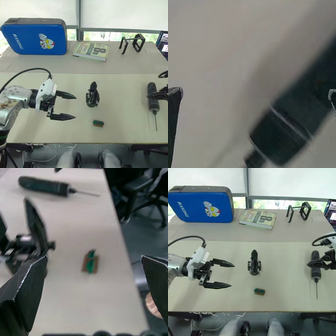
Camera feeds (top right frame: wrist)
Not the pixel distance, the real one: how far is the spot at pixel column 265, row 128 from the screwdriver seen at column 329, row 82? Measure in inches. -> 2.2 in
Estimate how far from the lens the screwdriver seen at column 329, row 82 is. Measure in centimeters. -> 16.6 cm
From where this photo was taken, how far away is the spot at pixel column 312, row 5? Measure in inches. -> 7.5 in
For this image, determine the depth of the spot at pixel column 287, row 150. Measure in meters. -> 0.162 m
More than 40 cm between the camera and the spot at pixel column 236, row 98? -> No
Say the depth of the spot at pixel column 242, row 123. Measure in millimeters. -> 190 mm
